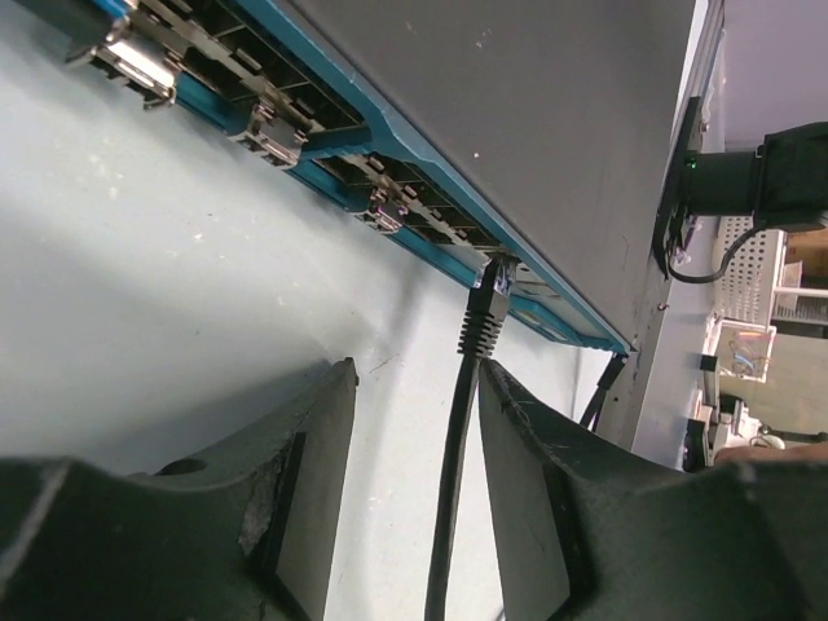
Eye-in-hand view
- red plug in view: false
